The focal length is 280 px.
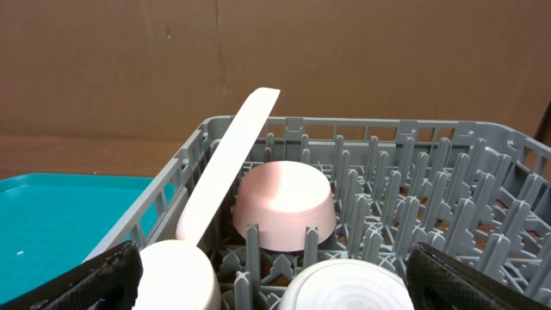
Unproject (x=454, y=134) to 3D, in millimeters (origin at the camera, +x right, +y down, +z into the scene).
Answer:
(298, -31, 457)

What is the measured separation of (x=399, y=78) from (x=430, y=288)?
21.45 inches

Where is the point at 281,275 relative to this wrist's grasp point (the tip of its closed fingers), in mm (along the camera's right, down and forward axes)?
(10, 93, 199)

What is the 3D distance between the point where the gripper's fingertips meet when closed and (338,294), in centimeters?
10.6

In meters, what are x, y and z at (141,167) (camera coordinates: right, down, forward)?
(-0.251, 0.026, 0.532)

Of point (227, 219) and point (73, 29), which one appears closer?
point (227, 219)

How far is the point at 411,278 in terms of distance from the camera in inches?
3.63

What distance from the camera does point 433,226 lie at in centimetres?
36.4

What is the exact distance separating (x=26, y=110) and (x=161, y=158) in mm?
383

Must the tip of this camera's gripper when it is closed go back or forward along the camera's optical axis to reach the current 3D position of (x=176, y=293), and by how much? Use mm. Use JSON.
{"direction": "forward", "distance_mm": 70}

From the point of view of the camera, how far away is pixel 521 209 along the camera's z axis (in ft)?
1.108

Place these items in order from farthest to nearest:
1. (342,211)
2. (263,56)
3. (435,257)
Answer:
(263,56)
(342,211)
(435,257)

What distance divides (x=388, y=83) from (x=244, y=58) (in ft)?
0.956

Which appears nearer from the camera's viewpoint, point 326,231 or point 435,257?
point 435,257

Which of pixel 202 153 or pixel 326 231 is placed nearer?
pixel 326 231

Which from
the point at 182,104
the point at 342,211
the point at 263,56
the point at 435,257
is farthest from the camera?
the point at 182,104

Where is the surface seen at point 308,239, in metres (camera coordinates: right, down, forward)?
(0.031, 0.076, 0.246)

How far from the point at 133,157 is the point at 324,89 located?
41.5cm

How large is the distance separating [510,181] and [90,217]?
612 mm

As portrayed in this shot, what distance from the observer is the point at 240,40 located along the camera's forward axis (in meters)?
0.542

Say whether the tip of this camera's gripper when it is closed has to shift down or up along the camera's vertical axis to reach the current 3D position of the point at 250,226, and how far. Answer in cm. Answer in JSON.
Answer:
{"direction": "down", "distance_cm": 2.8}

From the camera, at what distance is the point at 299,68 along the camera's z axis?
55.7 centimetres

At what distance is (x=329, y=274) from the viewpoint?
0.188 m

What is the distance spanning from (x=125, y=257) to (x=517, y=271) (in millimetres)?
387

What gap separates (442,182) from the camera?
0.379 meters

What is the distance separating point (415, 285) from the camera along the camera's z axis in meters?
0.090

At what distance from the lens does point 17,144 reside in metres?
0.633
